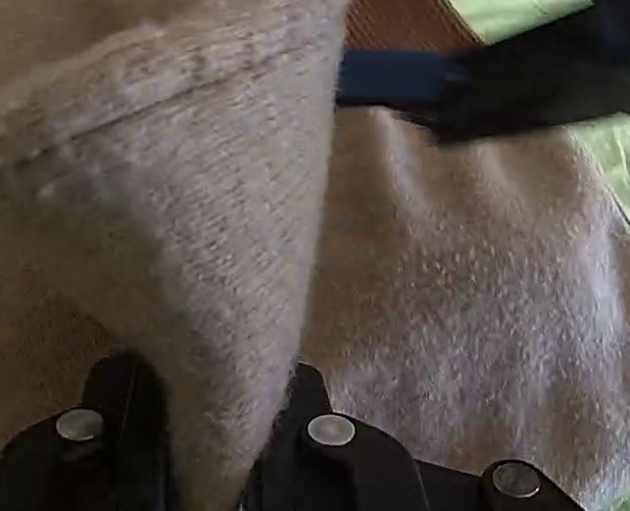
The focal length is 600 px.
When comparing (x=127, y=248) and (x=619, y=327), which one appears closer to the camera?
(x=127, y=248)

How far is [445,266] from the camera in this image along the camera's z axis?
21.0 cm

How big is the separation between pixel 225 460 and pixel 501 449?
0.133 meters

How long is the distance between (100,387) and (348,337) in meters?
0.107

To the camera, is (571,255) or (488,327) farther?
(571,255)

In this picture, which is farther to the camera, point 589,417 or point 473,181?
point 473,181

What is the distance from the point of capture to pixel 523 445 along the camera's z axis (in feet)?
0.607

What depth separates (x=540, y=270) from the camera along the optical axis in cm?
22.1

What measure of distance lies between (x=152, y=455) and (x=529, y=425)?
0.149m

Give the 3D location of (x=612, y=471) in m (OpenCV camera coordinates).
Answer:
(0.107, 0.079, 0.188)

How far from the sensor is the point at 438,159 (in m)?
0.247

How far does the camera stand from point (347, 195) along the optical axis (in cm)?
22.0

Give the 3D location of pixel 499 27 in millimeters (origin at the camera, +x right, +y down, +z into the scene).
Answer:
(125, -142, 365)

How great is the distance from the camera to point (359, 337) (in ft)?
0.607

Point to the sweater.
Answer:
[24,106]

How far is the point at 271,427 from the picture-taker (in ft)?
0.269

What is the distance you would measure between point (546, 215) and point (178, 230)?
208 millimetres

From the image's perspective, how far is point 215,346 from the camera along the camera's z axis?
7.0 cm
